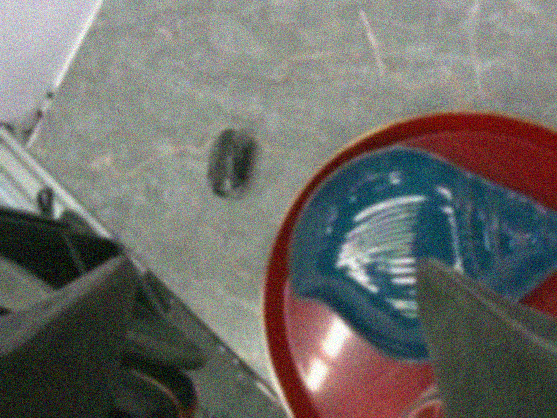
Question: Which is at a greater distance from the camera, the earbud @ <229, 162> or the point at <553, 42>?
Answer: the earbud @ <229, 162>

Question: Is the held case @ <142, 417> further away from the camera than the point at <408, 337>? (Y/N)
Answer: N

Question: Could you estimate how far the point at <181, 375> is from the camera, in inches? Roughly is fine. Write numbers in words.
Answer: six inches

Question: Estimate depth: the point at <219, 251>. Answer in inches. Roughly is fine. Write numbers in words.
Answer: nineteen inches

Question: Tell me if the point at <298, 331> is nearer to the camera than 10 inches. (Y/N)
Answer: N

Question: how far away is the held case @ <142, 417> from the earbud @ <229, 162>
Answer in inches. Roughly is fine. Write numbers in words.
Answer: fourteen inches

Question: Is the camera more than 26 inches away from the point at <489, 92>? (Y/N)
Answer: N

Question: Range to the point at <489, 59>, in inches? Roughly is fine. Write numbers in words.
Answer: fifteen inches

